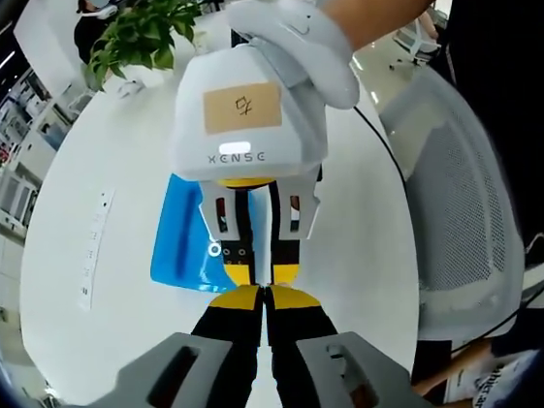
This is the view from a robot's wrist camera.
What's the distance to the container located at (178, 241) from the camera position (m)? Digits only. 0.288
In this picture, how far from the camera is the spot at (231, 84) (m)? Digits only. 0.059
Work out which of the spot at (433, 179) and the spot at (168, 128) is closer to the camera. spot at (433, 179)
Which is farther from the spot the photo was taken from, the spot at (240, 302) or the spot at (382, 265)? spot at (382, 265)
What distance separates the spot at (383, 112) from the camera (m)? Digits only. 0.361
Can you tell how far the spot at (219, 101) is from the camera (m)? Digits only. 0.060
